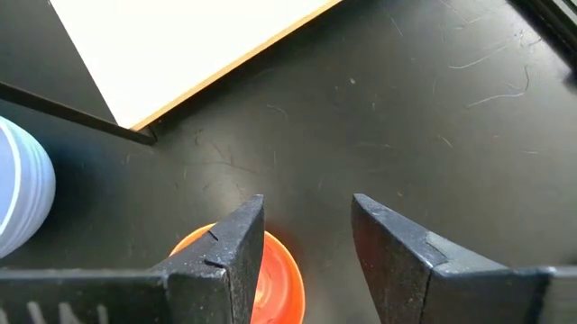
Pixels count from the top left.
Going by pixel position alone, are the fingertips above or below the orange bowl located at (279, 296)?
In the image, the fingertips are above the orange bowl located at (279, 296).

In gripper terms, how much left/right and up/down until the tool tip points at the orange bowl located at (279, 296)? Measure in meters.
About 0.017 metres to the left and 0.154 metres down.

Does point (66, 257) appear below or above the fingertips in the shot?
Point (66, 257) appears below the fingertips in the shot.

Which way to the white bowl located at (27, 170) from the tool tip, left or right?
Hmm, left.

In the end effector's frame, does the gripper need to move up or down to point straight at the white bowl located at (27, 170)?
For pointing at the white bowl located at (27, 170), the required vertical shift in the gripper's own frame is down.

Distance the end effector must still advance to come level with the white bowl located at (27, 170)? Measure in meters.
About 0.124 metres along the axis.

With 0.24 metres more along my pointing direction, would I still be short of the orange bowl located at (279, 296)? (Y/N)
N.

